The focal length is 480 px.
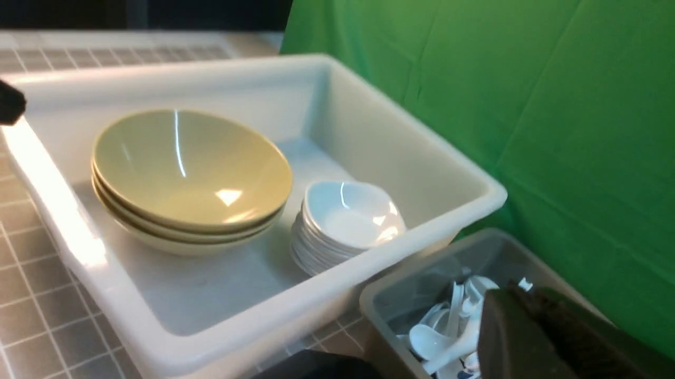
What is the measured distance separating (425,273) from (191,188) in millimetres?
321

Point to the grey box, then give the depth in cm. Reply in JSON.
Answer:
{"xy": [391, 295], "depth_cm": 53.5}

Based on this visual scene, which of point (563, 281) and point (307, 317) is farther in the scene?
point (563, 281)

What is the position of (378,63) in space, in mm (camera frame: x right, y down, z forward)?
(52, -223, 790)

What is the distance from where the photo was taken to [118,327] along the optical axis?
0.348 m

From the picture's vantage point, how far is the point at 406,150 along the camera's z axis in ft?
2.414

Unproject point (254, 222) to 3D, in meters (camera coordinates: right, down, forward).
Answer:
(-0.102, 0.027, 0.525)

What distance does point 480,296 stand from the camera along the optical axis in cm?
65.0

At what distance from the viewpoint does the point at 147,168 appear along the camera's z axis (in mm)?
598

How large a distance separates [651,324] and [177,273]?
22.07 inches

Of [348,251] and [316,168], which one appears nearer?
[348,251]

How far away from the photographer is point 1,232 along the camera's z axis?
1.777 feet

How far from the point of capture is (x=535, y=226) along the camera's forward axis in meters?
0.645

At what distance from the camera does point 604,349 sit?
0.274 ft

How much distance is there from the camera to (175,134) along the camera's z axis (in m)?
0.627

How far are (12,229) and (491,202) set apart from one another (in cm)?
57.7

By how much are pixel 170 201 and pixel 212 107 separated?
167 mm

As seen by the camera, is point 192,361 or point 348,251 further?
point 348,251
